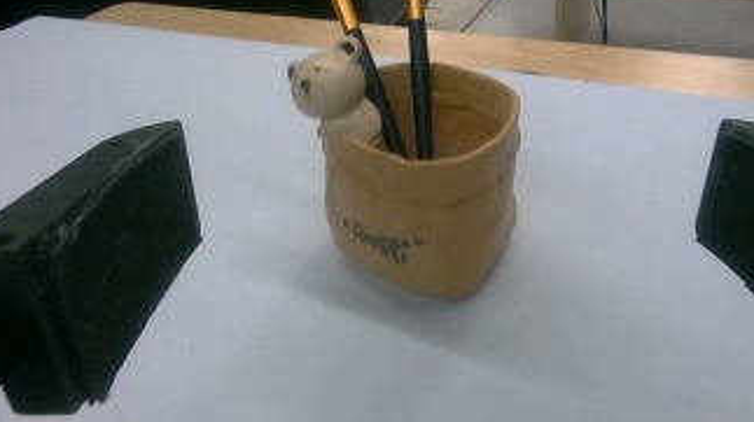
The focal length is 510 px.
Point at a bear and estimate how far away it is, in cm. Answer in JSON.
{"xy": [325, 75], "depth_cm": 17.7}
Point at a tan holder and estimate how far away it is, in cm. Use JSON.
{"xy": [423, 215], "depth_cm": 18.5}
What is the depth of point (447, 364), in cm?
19.2
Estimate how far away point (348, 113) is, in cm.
18.5
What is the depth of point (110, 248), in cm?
6.6
